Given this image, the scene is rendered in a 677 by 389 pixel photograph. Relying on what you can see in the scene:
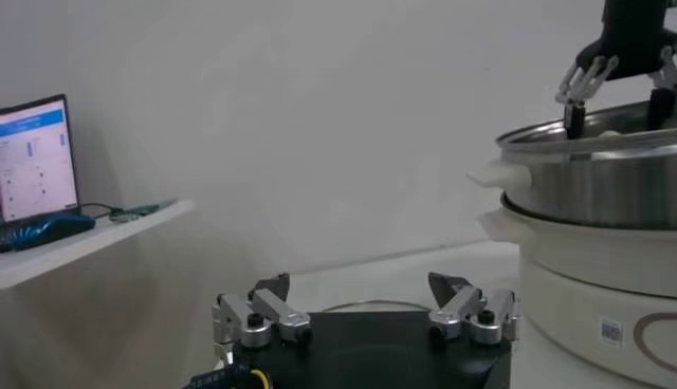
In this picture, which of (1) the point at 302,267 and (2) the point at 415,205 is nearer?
(2) the point at 415,205

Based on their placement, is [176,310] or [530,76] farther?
[176,310]

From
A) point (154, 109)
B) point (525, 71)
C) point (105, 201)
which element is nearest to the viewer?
point (525, 71)

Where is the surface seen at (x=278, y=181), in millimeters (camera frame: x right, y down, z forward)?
(-129, -34, 713)

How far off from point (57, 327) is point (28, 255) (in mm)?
639

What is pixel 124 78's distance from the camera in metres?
0.71

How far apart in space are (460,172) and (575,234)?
14.99 inches

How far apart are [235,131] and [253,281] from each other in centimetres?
32.6

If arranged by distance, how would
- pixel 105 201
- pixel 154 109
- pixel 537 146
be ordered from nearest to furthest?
pixel 537 146 < pixel 154 109 < pixel 105 201

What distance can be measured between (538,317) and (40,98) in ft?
3.29

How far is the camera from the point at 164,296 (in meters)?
0.80

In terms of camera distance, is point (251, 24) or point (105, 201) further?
point (105, 201)

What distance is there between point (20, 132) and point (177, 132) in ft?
0.99

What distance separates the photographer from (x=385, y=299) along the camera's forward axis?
1.797 ft

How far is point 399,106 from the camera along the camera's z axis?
0.66 m

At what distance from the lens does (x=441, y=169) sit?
671mm

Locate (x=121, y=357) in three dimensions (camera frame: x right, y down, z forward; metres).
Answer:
(-0.543, 0.393, 0.845)

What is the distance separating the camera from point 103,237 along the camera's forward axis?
434mm

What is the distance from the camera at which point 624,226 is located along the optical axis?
26.7 centimetres

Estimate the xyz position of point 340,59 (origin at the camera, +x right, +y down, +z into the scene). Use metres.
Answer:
(-0.003, -0.259, 0.652)

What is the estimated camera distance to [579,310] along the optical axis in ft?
1.04

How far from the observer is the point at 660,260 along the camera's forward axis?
0.852 feet

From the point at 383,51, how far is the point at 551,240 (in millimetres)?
460
